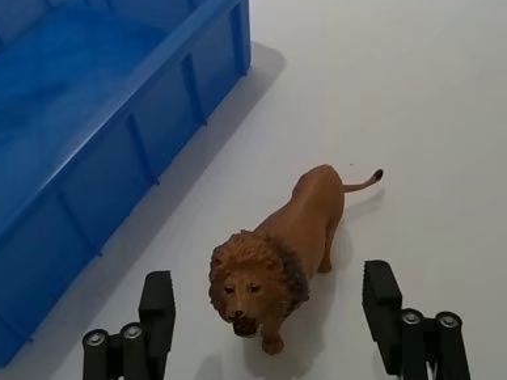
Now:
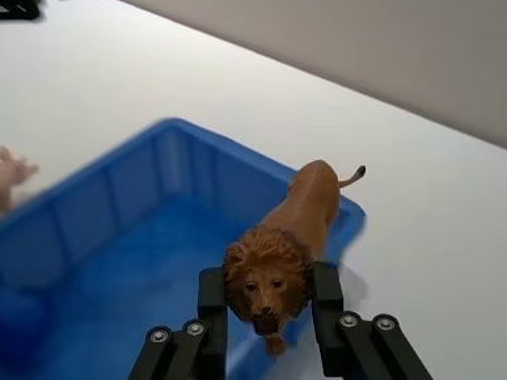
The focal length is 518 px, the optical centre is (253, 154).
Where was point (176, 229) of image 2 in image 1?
[67, 37]
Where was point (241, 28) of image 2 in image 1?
out of view
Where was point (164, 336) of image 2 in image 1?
on the gripper
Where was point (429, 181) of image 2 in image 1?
out of view
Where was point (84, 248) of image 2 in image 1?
out of view
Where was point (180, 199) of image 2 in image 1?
[69, 7]
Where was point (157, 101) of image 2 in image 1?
out of view
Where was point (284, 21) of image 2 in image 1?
out of view
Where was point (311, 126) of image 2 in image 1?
out of view
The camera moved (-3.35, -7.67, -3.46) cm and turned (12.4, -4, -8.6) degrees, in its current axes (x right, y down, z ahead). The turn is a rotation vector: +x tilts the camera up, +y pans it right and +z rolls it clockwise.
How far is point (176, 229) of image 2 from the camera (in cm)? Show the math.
Same point in image 1: (67, 37)
Lens distortion: small
Without the rotation = (67, 37) rotated by (-12.4, 4, 8.6) degrees = (122, 130)
Shift in y = 130 - 229 = -99 px
Pixels from centre = 130 - 154 = -24 px
Depth = (focal length * move down - pixels from centre * move ahead) / shift = (518 * (-7.67) - (-24) * (-3.46)) / (-99) = (-3973.06 - 83.04) / (-99) = -4056.1 / (-99) = 41.0 cm
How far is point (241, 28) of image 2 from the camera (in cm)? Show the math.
Same point in image 1: out of view, so can't triangulate
Depth by eye ~ 66.1 cm
